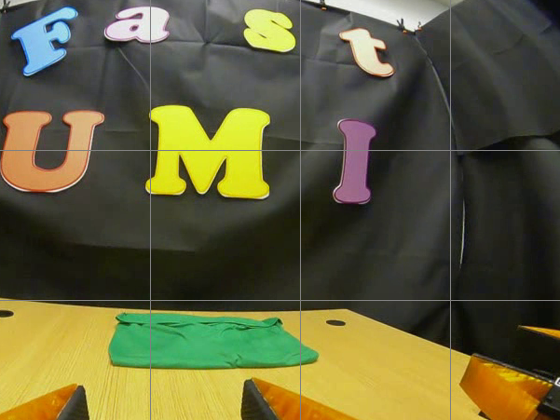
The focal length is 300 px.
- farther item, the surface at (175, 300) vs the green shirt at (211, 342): the surface at (175, 300)
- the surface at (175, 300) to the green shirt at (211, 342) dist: 31.6 centimetres
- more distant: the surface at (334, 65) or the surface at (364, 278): the surface at (334, 65)
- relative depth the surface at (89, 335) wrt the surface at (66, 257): -22.3 centimetres
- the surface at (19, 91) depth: 60.4 centimetres
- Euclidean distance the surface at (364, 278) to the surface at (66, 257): 88.7 centimetres
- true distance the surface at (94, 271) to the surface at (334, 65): 118.3 centimetres
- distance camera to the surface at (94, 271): 65.9 centimetres
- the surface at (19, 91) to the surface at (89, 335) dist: 87.0 centimetres
